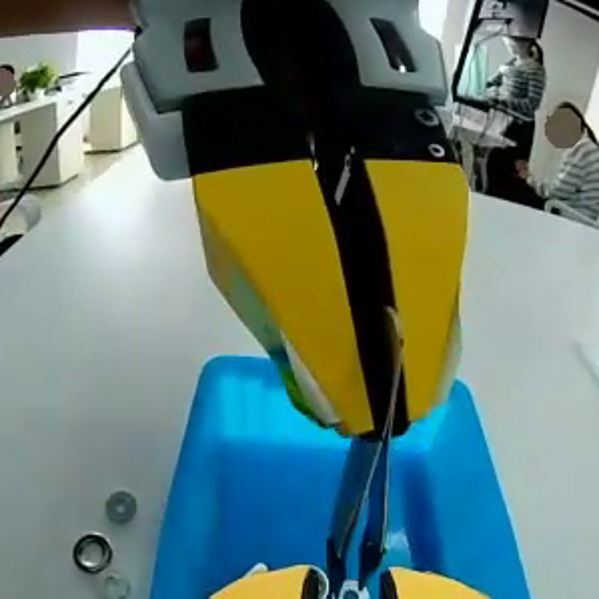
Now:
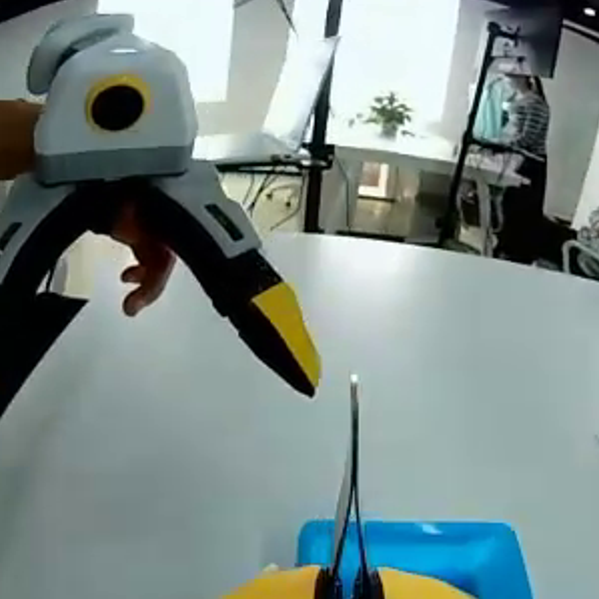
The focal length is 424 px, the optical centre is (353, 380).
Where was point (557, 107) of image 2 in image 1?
[553, 76]
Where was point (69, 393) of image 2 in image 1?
[16, 286]
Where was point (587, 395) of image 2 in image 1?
[562, 307]
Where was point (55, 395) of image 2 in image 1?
[3, 288]
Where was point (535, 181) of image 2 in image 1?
[521, 144]
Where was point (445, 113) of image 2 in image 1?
hidden
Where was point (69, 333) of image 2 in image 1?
[27, 240]
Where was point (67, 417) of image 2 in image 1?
[10, 305]
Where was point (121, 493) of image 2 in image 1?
[46, 365]
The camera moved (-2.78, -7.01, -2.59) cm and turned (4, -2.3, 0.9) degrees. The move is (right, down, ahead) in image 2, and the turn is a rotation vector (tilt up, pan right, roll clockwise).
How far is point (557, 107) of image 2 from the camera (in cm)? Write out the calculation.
Match in image 1: (553, 76)
Lens distortion: too large to triangulate
Depth by eye: about 308.8 cm
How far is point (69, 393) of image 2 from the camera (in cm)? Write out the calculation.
Match in image 1: (16, 286)
Lens distortion: too large to triangulate
Depth by eye: about 32.3 cm
